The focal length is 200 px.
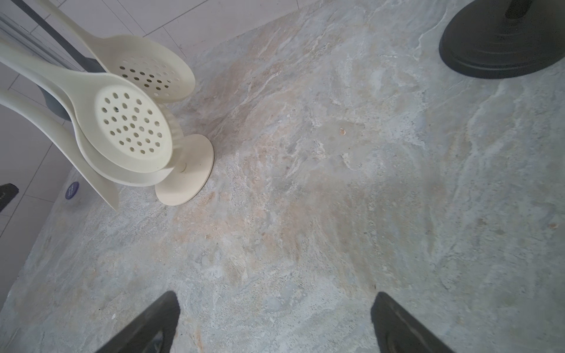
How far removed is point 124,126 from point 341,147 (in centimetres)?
27.4

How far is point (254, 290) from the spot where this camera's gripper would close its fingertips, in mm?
167

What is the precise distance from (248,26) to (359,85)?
1.122 ft

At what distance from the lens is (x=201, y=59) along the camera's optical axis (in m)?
0.521

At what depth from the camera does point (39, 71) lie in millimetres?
196

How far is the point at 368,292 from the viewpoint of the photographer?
0.650 feet

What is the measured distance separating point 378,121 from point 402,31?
148 mm

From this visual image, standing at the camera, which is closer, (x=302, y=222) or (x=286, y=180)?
(x=302, y=222)

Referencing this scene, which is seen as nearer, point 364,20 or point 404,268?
point 404,268

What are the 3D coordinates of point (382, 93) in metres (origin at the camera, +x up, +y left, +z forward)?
(0.118, -0.148, 0.269)

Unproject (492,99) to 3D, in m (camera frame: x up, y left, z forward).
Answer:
(0.088, -0.236, 0.214)

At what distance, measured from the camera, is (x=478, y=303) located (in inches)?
6.50

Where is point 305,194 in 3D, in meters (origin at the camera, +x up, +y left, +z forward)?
(-0.009, -0.042, 0.263)

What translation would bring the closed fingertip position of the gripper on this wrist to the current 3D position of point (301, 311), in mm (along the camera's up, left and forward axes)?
(-76, -30, 121)

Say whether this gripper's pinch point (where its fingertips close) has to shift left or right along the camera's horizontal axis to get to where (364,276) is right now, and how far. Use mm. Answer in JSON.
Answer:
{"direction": "right", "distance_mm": 93}

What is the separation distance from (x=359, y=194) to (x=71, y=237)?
63.6 cm

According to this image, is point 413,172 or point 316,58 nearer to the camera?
point 413,172

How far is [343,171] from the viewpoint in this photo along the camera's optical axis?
253 mm

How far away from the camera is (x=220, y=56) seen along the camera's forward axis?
48.4 centimetres

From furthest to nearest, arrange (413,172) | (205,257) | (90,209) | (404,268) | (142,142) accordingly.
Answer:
(90,209) > (205,257) > (142,142) > (413,172) > (404,268)

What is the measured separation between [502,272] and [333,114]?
0.232 meters

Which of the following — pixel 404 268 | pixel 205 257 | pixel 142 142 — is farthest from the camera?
pixel 205 257

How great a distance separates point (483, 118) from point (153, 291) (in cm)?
47.6

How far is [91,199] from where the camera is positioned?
1.621 feet

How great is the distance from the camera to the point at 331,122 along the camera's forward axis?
0.939 ft

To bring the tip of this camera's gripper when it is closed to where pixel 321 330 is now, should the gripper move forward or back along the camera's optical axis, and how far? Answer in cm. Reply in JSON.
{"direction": "forward", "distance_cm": 10.8}

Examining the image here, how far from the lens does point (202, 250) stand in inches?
11.79
